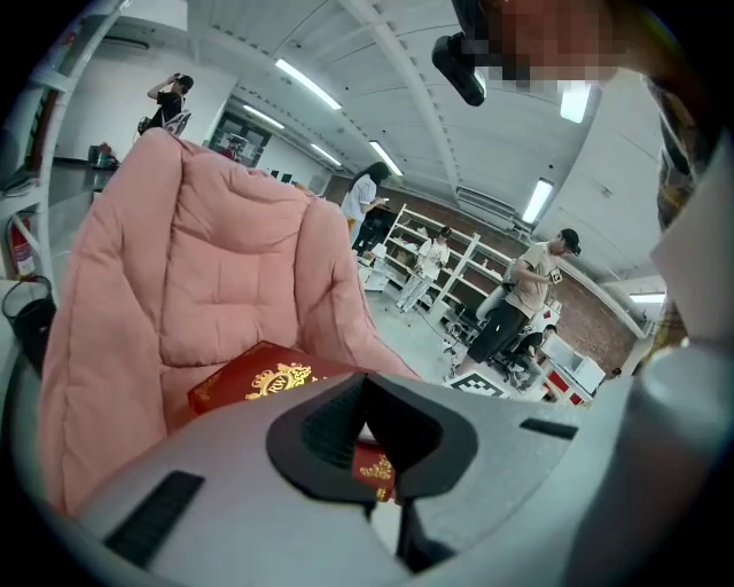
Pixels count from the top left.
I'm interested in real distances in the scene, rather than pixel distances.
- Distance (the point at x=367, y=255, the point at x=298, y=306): 2.045 metres
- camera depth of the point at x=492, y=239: 3.444 metres
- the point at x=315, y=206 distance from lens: 0.547 metres
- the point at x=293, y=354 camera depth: 0.284 metres
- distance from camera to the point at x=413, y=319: 2.984 metres
